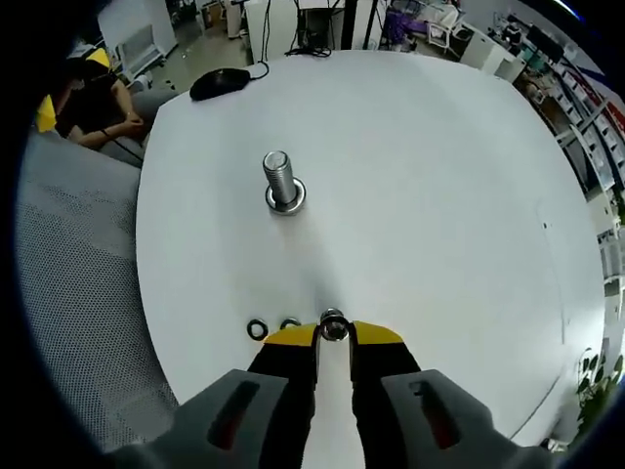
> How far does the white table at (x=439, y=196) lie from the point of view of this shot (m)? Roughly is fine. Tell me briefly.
It's roughly 0.21 meters from the lens.
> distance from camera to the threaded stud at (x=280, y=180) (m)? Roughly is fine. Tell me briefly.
0.14 meters or so.
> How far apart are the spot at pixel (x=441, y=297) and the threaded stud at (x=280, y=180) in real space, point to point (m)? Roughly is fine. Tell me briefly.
About 0.18 meters, straight-line.
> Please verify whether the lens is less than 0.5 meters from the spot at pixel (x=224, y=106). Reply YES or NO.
YES.
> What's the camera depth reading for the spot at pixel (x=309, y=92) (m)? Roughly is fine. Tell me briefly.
The camera is 0.25 meters from the spot at pixel (x=309, y=92).
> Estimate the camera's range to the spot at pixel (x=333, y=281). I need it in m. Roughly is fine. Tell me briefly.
Close to 0.17 meters.
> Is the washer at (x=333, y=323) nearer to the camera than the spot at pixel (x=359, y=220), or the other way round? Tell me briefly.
That's the washer at (x=333, y=323).
